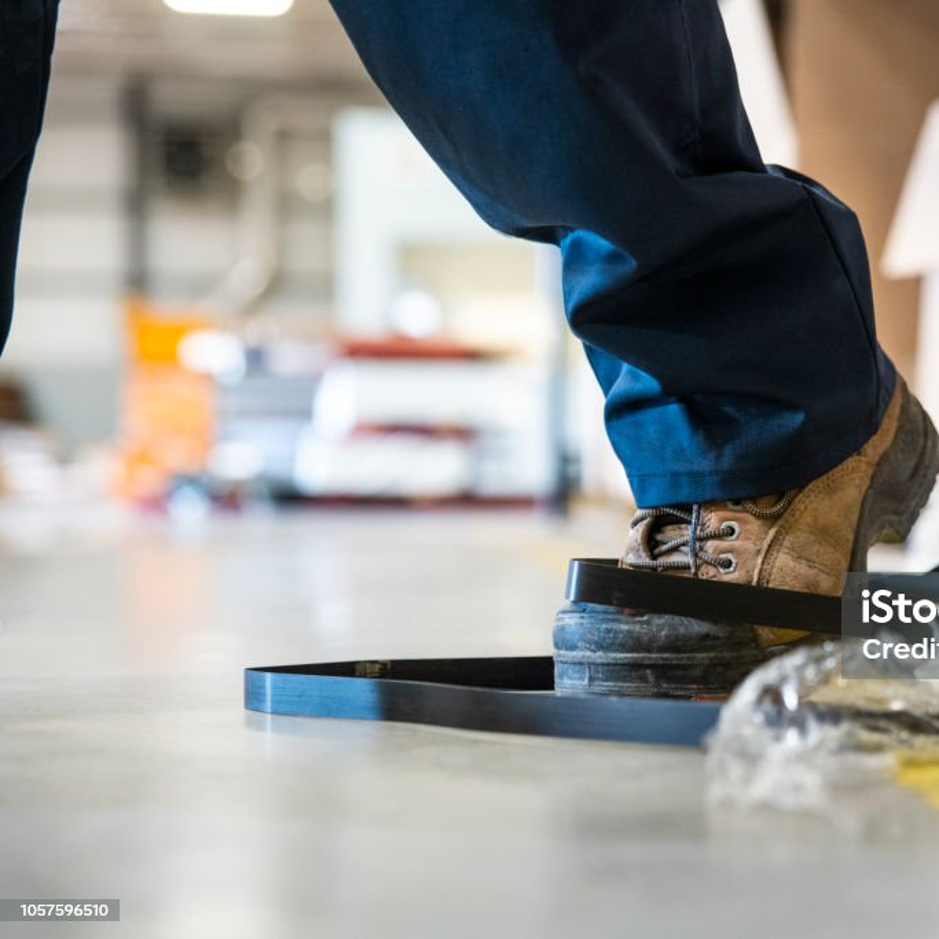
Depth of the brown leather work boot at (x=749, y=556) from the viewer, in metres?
1.084 metres
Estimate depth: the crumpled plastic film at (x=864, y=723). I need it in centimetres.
93.9 centimetres
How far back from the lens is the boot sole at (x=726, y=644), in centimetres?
107.3 centimetres
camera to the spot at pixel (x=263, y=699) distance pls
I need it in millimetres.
1105 millimetres
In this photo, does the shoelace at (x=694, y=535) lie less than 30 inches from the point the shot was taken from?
no
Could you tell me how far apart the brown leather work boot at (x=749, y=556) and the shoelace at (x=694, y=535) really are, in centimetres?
3.5 centimetres
